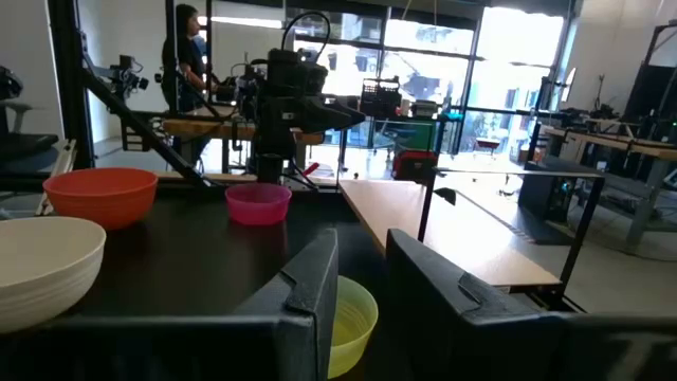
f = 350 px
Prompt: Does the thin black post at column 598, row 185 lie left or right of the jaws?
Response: right

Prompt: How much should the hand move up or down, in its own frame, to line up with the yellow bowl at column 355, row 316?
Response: down by 177mm

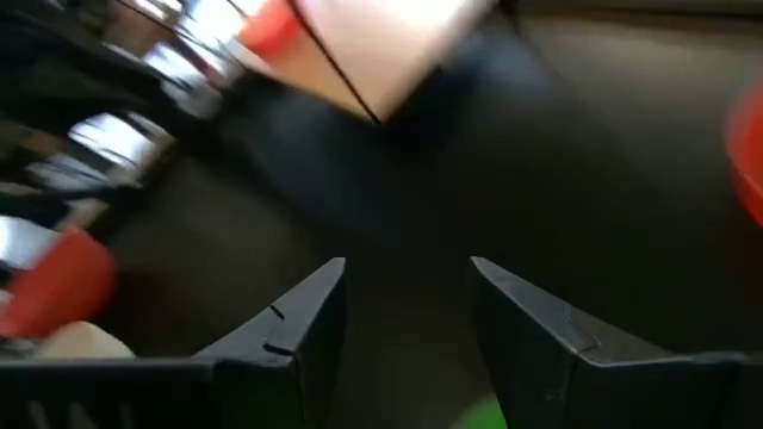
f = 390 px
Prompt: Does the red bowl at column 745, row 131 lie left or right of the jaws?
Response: right

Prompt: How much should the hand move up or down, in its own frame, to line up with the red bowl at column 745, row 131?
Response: up by 23mm

